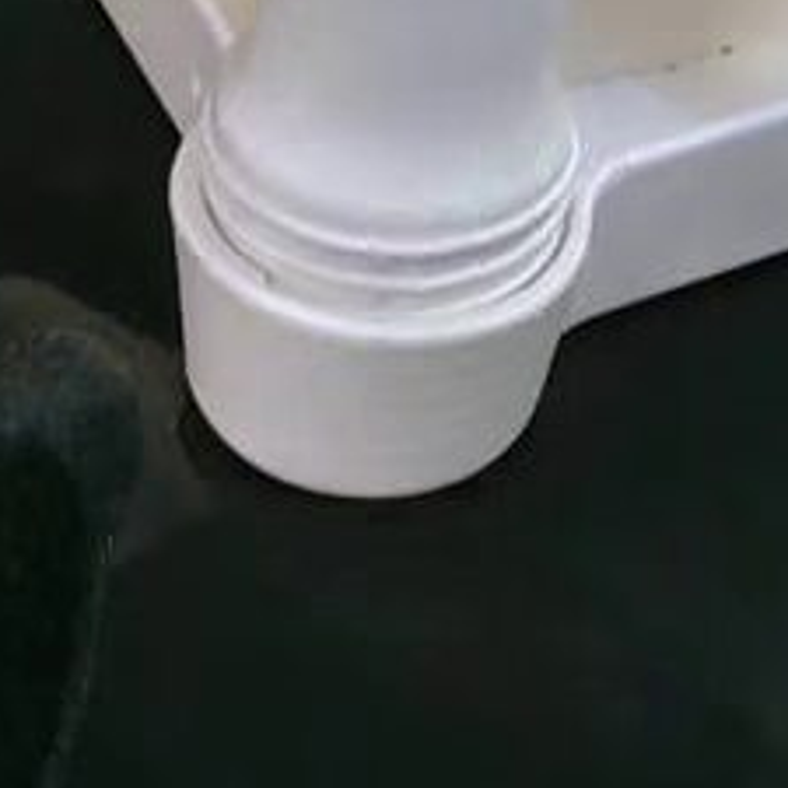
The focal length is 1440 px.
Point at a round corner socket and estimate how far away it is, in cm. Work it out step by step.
Location: (344, 401)
Edges: (182, 311), (549, 363)
Size in the image = √((549 - 182)² + (363 - 311)²) = 371 px
True size ≈ 5.0 cm
Distance from the camera = focal length × true size / size in the image = 1440 × 5.0 / 371 = 19.4 cm
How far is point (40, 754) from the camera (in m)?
0.082
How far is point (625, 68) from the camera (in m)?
0.219
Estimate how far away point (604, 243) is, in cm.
21.7
